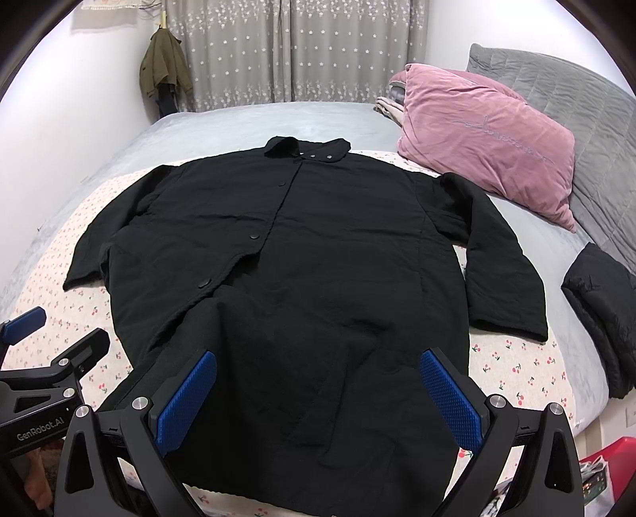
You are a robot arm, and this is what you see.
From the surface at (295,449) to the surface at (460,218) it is 16.2 inches.
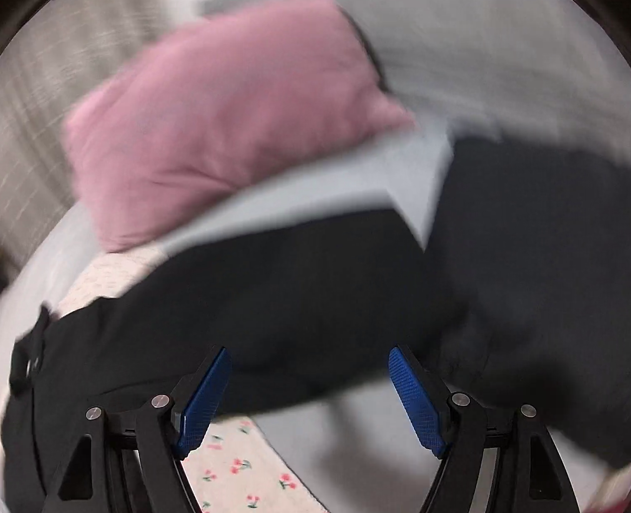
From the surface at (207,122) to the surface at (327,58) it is 7.7 inches.
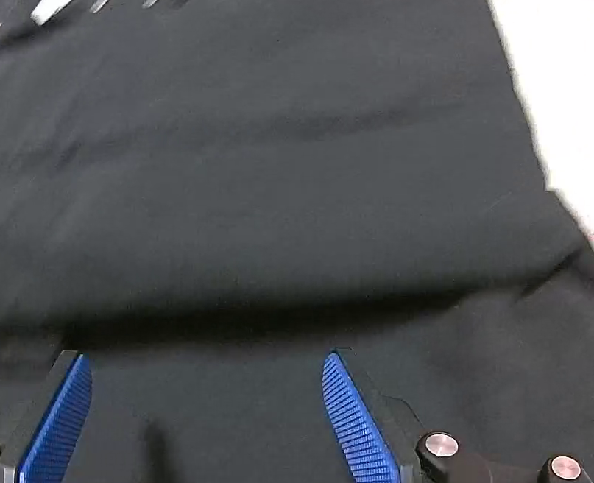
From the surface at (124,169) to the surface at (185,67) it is 2.6 inches.
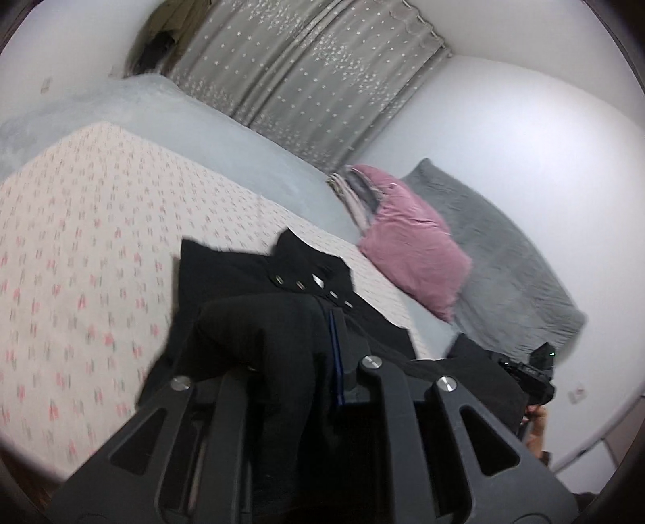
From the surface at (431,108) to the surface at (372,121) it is 26.4 inches.
